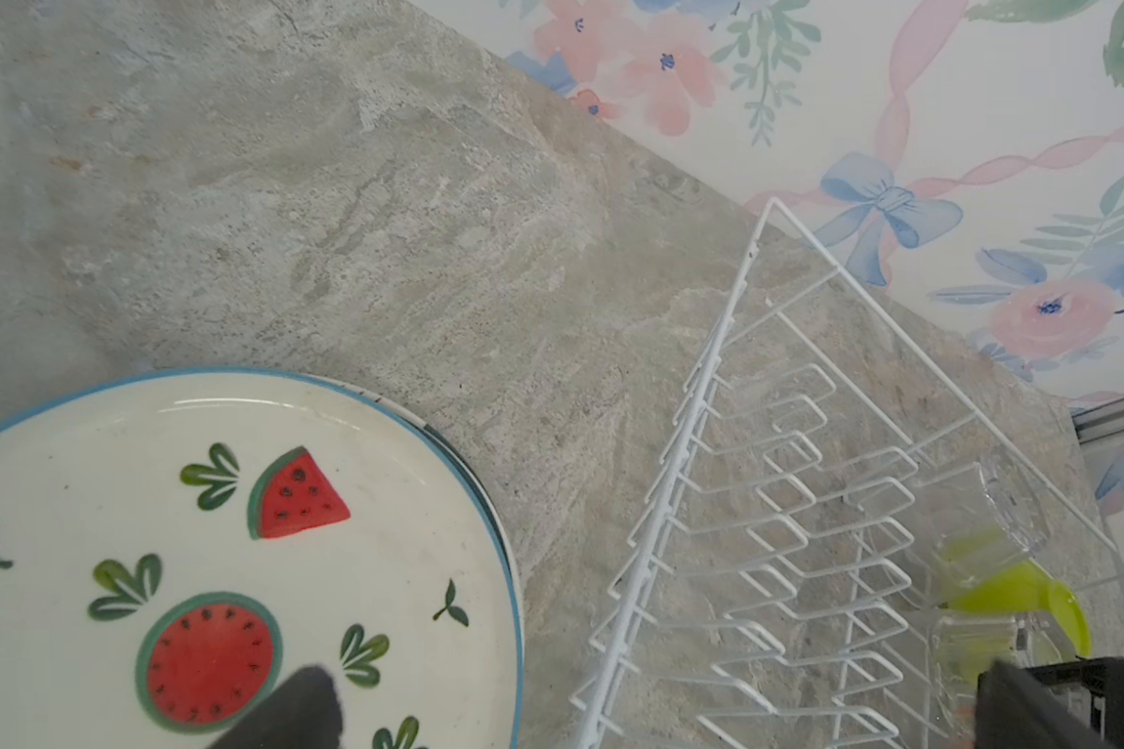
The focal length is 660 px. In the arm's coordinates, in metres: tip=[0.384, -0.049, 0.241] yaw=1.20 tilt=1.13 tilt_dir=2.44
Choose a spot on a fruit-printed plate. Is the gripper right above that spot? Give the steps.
Fruit-printed plate: pixel (208, 530)
Spot straight below the gripper: (304, 747)
Error right in the picture ≈ -0.054 m
Error up in the picture ≈ 0.062 m
Picture right, in the arm's axes = (cos(yaw), sin(yaw)) = (cos(1.20), sin(1.20)) = (0.362, 0.932)
Picture up, in the arm's axes = (-sin(yaw), cos(yaw)) = (-0.932, 0.362)
Move = error right × picture right + error up × picture up = -0.054 × (0.362, 0.932) + 0.062 × (-0.932, 0.362) = (-0.077, -0.028) m
Target = tip + move = (0.384, -0.049) + (-0.077, -0.028) = (0.307, -0.077) m
Length of the move = √((-0.077)² + (-0.028)²) = 0.082 m
Lined up (within 0.02 m)? 0.082 ≥ 0.02, so no
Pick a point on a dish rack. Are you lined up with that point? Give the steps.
Dish rack: pixel (762, 726)
Spot straight below the gripper: (304, 747)
Error right in the picture ≈ 0.243 m
Error up in the picture ≈ 0.012 m
Picture right, in the arm's axes = (cos(yaw), sin(yaw)) = (cos(1.20), sin(1.20)) = (0.362, 0.932)
Picture up, in the arm's axes = (-sin(yaw), cos(yaw)) = (-0.932, 0.362)
Move = error right × picture right + error up × picture up = 0.243 × (0.362, 0.932) + 0.012 × (-0.932, 0.362) = (0.077, 0.231) m
Target = tip + move = (0.384, -0.049) + (0.077, 0.231) = (0.461, 0.182) m
Length of the move = √(0.077² + 0.231²) = 0.243 m
Lined up (within 0.02 m)? 0.243 ≥ 0.02, so no
